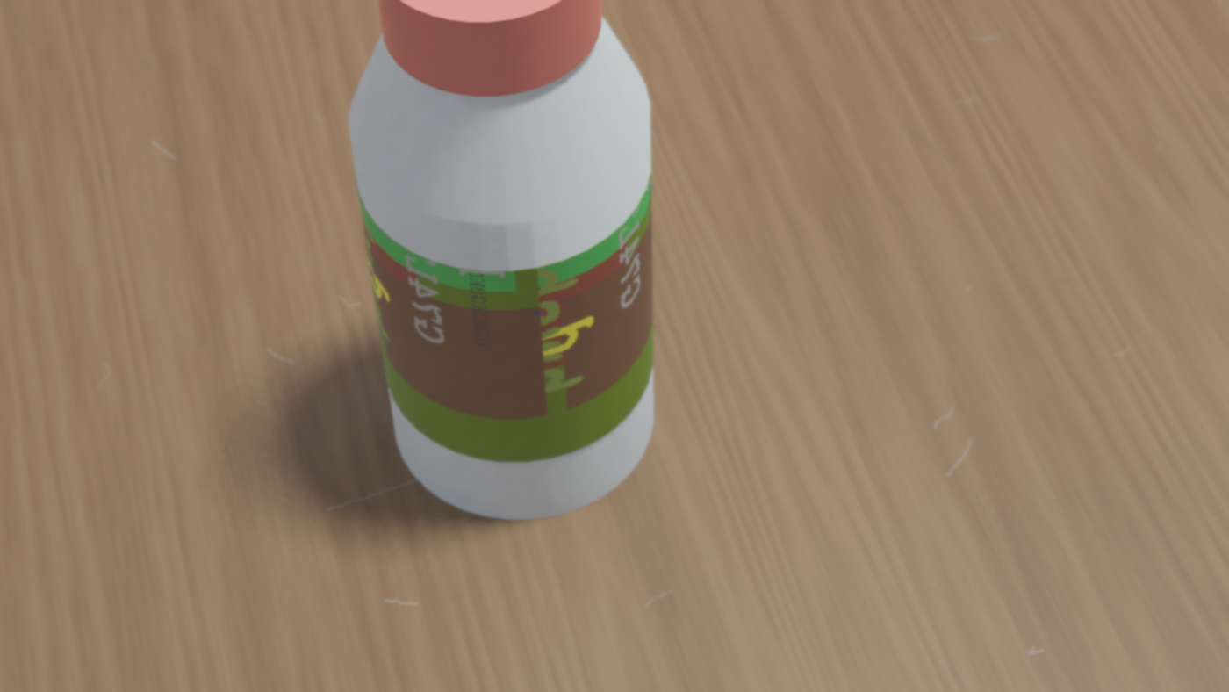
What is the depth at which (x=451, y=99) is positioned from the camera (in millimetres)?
299

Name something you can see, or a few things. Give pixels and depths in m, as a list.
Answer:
- bottle [509,248]: 0.310 m

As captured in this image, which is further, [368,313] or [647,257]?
[368,313]

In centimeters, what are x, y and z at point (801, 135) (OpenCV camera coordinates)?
(3.4, -3.8, 41.2)

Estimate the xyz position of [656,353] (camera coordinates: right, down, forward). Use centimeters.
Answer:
(0.7, 0.1, 37.9)

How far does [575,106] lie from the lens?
30.2 centimetres

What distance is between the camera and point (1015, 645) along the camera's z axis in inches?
13.41

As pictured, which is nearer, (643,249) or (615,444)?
(643,249)

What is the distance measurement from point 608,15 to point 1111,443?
134mm

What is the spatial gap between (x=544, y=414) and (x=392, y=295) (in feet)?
0.097

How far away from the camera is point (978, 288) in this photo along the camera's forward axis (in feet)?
1.271

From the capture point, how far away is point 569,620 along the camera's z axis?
1.132 ft

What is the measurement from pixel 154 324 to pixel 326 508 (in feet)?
0.168

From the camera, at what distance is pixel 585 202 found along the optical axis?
0.308 meters

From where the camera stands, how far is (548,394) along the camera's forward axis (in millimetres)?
335

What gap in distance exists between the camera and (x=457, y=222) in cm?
30.6

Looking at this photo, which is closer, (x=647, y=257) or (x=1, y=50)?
(x=647, y=257)

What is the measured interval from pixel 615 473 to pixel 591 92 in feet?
0.254
